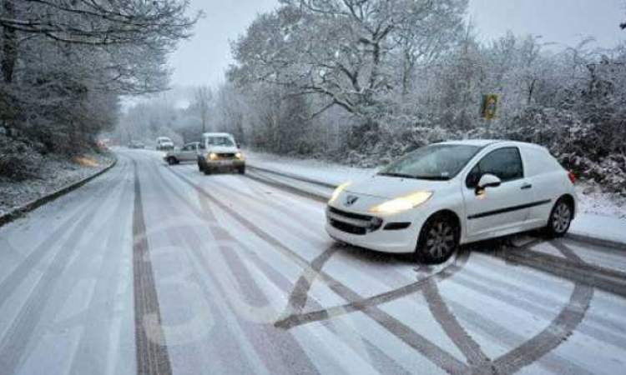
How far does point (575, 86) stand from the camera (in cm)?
1208

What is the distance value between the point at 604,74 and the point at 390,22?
36.2 feet

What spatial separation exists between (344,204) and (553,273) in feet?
8.87

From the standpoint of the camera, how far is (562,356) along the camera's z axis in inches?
121

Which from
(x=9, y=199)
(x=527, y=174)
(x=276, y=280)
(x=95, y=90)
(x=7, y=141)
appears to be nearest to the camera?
(x=276, y=280)

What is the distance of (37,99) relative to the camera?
508 inches

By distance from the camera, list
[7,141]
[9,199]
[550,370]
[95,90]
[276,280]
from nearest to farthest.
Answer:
1. [550,370]
2. [276,280]
3. [9,199]
4. [7,141]
5. [95,90]

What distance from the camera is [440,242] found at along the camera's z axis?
5176 mm

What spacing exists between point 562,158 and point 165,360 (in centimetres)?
1165

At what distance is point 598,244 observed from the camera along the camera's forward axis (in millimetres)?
6273

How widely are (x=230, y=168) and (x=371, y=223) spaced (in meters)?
14.3

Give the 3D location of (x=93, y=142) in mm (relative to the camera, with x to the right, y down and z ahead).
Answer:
(-20594, -4276, 37562)

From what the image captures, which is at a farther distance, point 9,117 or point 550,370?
point 9,117

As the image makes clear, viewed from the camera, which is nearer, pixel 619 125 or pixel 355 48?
pixel 619 125

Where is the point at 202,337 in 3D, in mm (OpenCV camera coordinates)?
(-924, 1259, 3340)

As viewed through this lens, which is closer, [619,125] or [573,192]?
[573,192]

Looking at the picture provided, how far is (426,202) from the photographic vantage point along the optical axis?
4980mm

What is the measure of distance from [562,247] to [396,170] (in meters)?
2.73

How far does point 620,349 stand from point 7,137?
15.2 m

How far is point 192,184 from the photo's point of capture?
1419 cm

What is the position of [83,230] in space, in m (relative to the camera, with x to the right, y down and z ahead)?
(-4.09, 0.76, 7.10)

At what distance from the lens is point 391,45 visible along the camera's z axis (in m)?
21.9

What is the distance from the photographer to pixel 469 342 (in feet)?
10.7
